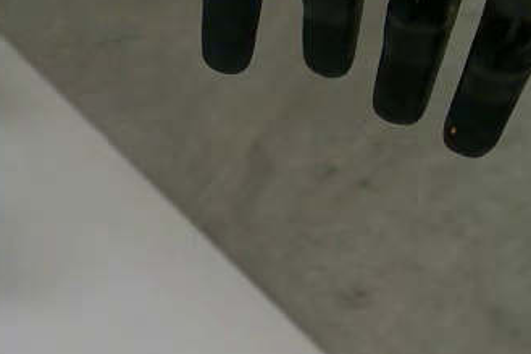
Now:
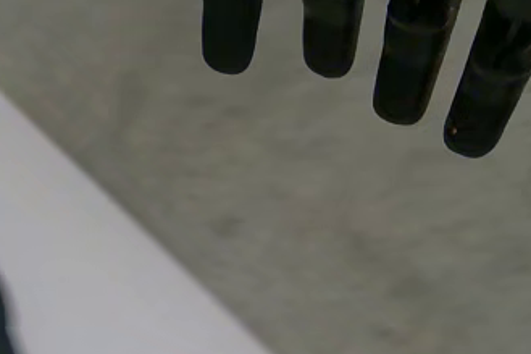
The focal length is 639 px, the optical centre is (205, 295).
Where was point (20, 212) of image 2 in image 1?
[158, 284]
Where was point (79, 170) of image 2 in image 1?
[205, 239]
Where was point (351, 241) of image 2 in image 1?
[488, 315]
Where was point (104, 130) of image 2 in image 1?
[230, 200]
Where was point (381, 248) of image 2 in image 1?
[522, 323]
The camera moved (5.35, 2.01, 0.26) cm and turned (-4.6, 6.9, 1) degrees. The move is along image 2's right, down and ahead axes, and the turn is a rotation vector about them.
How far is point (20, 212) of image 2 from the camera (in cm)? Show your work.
In image 1: (158, 284)
Lens distortion: small
Corrected for the turn = (158, 284) rotated by (4.6, -6.9, -1) degrees = (78, 233)
Shift in x = 78 - 20 = 58 px
Pixels from centre = 78 - 205 = -127 px
Depth = (focal length * move right - pixels from centre * move ahead) / shift = (639 * 5.35 - (-127) * 0.26) / 58 = (3418.65 - (-33.02)) / 58 = 3451.67 / 58 = 59.5 cm
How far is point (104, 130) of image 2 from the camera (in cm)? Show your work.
In image 1: (230, 200)
Lens distortion: small
Corrected for the turn = (230, 200) rotated by (4.6, -6.9, -1) degrees = (151, 147)
Shift in x = 151 - 104 = 47 px
Pixels from centre = 151 - 205 = -54 px
Depth = (focal length * move right - pixels from centre * move ahead) / shift = (639 * 5.35 - (-54) * 0.26) / 47 = (3418.65 - (-14.04)) / 47 = 3432.69 / 47 = 73.0 cm
